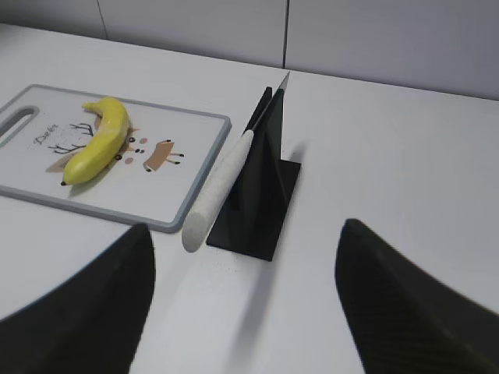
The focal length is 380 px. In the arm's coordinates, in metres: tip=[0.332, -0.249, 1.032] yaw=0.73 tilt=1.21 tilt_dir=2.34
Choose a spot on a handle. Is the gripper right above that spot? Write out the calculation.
Handle: at (220, 189)
Spot straight below the gripper: below the picture
Error right in the picture ≈ -0.028 m
Error up in the picture ≈ 0.134 m
Picture right, in the arm's axes = (cos(yaw), sin(yaw)) = (cos(0.73), sin(0.73)) = (0.745, 0.667)
Picture up, in the arm's axes = (-sin(yaw), cos(yaw)) = (-0.667, 0.745)
Move = error right × picture right + error up × picture up = -0.028 × (0.745, 0.667) + 0.134 × (-0.667, 0.745) = (-0.110, 0.081) m
Goal = tip + move = (0.332, -0.249) + (-0.110, 0.081) = (0.222, -0.168) m
Length of the move = √((-0.110)² + 0.081²) = 0.137 m
Lined up (within 0.02 m)? 0.137 ≥ 0.02, so no
